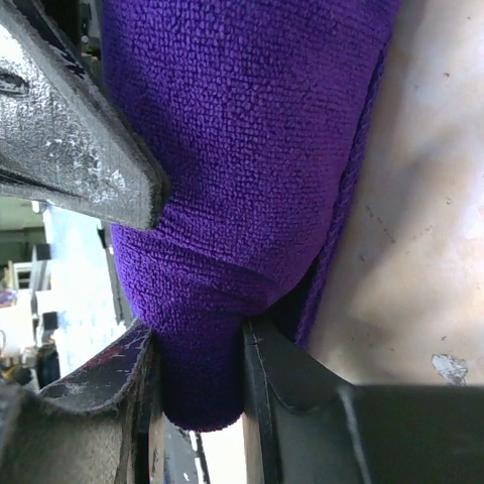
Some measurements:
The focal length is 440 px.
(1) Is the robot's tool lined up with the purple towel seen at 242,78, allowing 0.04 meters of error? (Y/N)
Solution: N
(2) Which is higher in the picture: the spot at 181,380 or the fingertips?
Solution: the fingertips
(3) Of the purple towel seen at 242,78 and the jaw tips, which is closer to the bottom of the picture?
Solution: the jaw tips
